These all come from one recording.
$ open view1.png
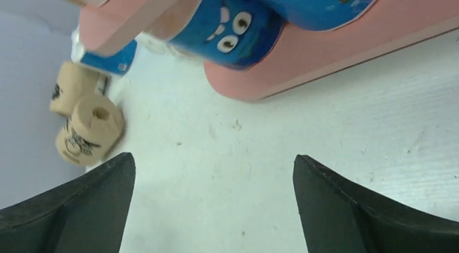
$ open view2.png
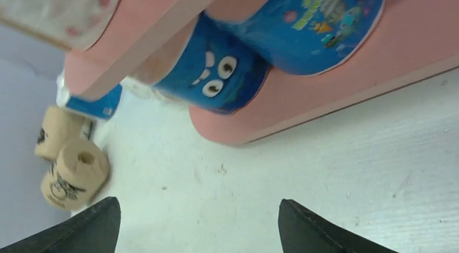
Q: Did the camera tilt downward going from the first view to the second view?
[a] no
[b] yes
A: [a] no
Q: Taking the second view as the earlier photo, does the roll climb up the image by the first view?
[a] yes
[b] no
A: [a] yes
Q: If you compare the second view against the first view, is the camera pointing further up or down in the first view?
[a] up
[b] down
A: [b] down
